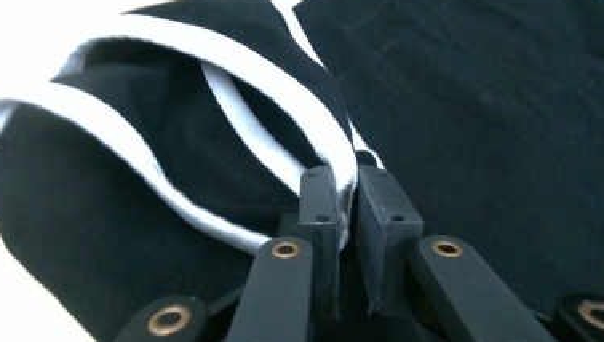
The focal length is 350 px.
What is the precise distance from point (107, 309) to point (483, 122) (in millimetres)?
158

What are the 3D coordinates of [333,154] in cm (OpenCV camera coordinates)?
(0.9, -0.5, 9.7)

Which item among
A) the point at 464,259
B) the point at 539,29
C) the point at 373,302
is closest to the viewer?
the point at 464,259

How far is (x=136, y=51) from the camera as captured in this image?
5.14 inches

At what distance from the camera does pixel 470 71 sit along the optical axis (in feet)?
0.565

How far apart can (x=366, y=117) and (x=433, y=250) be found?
0.304 ft

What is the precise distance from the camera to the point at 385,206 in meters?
0.080

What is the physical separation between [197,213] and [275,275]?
4.0cm

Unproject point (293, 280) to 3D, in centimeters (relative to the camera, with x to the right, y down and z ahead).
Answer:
(-0.1, 1.9, 6.1)

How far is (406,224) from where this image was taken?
0.075 meters

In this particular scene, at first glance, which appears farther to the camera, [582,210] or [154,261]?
[582,210]

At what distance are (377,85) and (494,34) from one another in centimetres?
8.6

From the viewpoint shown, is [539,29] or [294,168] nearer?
[294,168]

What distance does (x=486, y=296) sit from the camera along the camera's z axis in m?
0.055

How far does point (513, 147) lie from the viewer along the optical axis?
15.0cm

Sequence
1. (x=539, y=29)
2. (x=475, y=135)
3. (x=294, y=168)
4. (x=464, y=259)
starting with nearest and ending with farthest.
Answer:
(x=464, y=259)
(x=294, y=168)
(x=475, y=135)
(x=539, y=29)

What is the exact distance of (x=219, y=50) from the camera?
99 millimetres

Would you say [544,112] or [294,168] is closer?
[294,168]

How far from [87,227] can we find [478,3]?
0.228m

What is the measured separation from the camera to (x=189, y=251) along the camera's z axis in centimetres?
9.2

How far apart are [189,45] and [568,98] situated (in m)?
0.179

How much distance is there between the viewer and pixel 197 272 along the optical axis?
0.090 meters

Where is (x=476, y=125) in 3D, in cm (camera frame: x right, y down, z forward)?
(8.0, -2.1, 15.5)
